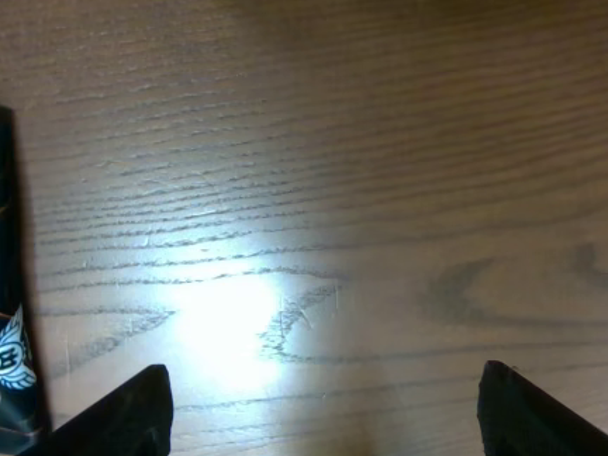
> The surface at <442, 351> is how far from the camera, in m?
0.252 meters.
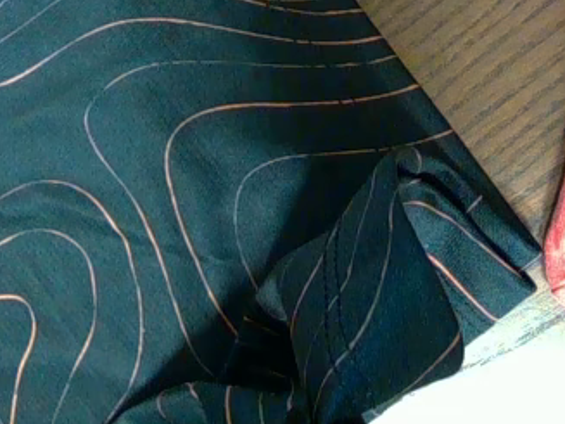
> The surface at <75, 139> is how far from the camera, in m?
0.180 meters.
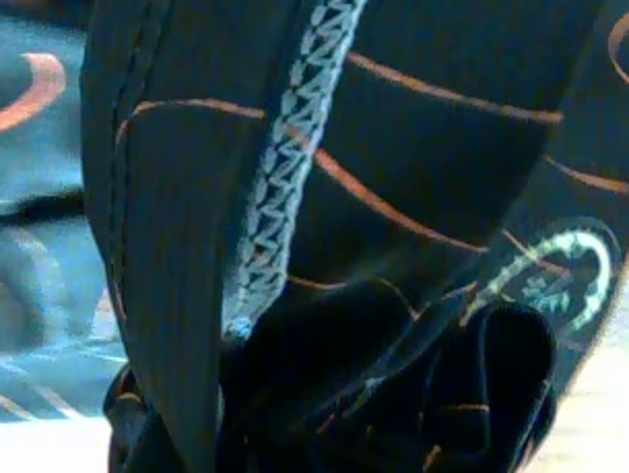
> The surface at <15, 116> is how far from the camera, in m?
0.135 meters.
